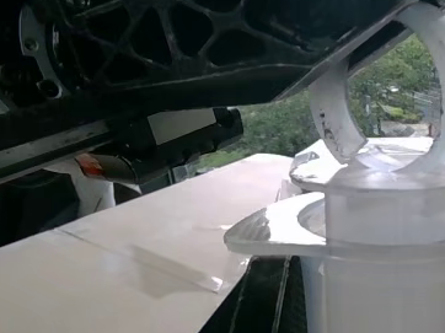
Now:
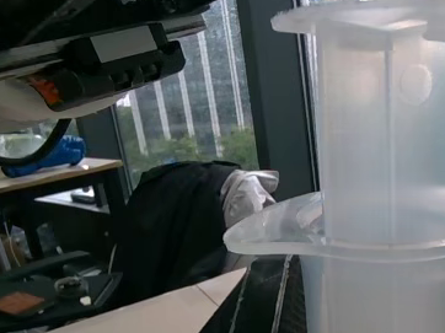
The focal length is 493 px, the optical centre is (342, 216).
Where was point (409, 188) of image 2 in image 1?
moved
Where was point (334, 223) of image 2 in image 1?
moved
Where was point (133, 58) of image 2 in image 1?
moved
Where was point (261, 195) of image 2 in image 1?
hidden
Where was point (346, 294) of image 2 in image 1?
moved
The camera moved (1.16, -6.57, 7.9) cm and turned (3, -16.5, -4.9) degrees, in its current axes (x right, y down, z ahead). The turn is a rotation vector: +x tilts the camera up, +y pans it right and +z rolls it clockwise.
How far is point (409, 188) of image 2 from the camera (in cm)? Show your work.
Same point in image 1: it moved, so can't triangulate
Depth by eye ≈ 7.5 cm
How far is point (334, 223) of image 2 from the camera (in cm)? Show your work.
Same point in image 1: it moved, so can't triangulate
Depth by eye ≈ 8.1 cm
